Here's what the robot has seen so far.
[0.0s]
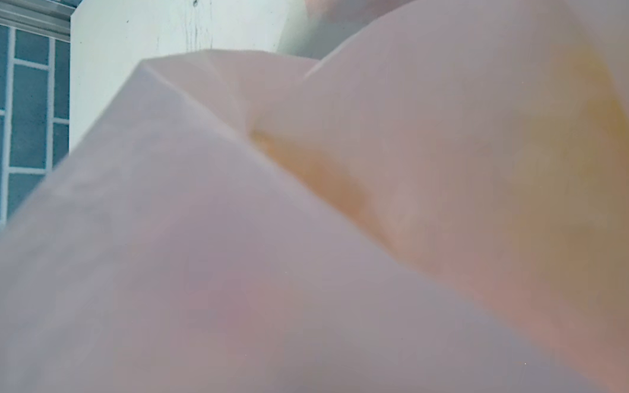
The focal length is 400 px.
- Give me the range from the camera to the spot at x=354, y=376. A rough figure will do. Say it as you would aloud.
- Eleven centimetres
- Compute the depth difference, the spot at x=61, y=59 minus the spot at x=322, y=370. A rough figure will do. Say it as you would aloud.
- Forty-two centimetres
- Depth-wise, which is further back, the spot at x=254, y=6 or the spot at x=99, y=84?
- The spot at x=99, y=84
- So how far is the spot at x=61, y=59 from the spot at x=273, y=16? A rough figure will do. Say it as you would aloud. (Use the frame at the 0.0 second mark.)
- Forty-three centimetres
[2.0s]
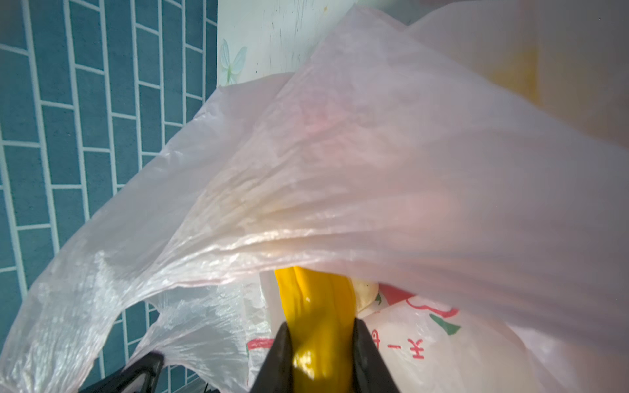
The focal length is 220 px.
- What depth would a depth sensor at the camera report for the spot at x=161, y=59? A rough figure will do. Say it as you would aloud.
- Forty-five centimetres
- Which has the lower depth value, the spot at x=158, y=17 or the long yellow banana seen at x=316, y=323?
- The long yellow banana seen at x=316, y=323
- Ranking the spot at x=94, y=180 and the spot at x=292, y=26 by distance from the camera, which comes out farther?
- The spot at x=94, y=180
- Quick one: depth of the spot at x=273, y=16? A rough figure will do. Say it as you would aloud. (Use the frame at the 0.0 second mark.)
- Twenty-four centimetres
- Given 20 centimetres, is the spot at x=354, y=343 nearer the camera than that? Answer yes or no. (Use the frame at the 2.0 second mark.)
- Yes
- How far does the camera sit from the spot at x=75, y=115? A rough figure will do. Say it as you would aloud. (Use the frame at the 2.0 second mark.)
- Thirty-eight centimetres
